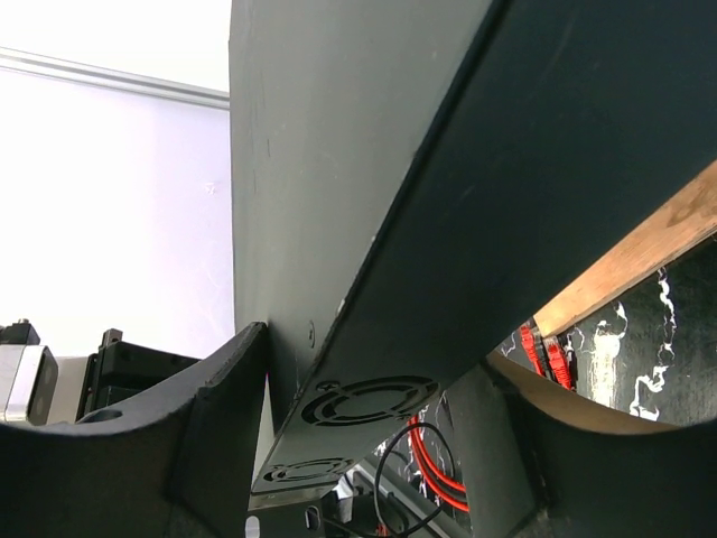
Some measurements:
Is the distance from the camera to the point at <247, 369> smaller than the distance from the camera to the point at <333, 498>? Answer yes or no.
Answer: yes
What is the distance between the camera and the point at <191, 101>?
Answer: about 908 millimetres
The point at <20, 350> is less than 100 millimetres from camera, true? Answer yes or no.
Answer: no
Is the separation between the point at <617, 398> and the camera under 500 millimetres? Answer yes or no.
Answer: yes
Estimate the distance that separates the point at <20, 350> and the point at <657, 65>.
Answer: about 293 millimetres
